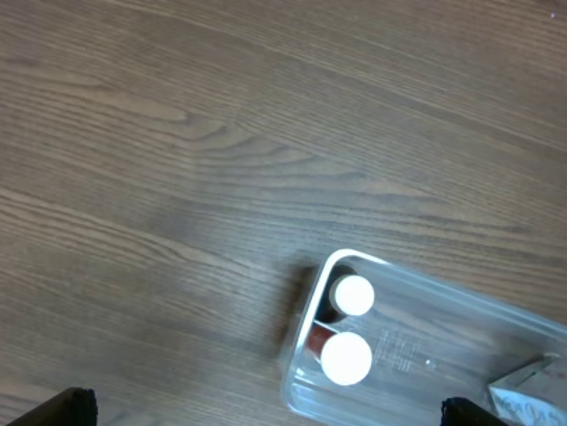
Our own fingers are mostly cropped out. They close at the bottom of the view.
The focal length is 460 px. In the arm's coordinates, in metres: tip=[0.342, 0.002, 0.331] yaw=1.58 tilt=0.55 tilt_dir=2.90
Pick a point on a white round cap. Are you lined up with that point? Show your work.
White round cap: at (346, 356)
Going straight down, the gripper lands at: (211, 314)
Offset right in the picture ~ 0.084 m
Offset up in the picture ~ -0.019 m
Picture right, in the arm's axes = (cos(yaw), sin(yaw)) = (cos(1.58), sin(1.58)) = (-0.009, 1.000)
Picture up, in the arm's axes = (-sin(yaw), cos(yaw)) = (-1.000, -0.009)
Move = offset right * picture right + offset up * picture up = 0.084 * (-0.009, 1.000) + (-0.019) * (-1.000, -0.009) = (0.018, 0.084) m
Target = tip + move = (0.342, 0.002) + (0.018, 0.084) = (0.360, 0.086) m
Length of the move = sqrt(0.018**2 + 0.084**2) = 0.086 m
Lined up (within 0.02 m)? 0.086 >= 0.02, so no
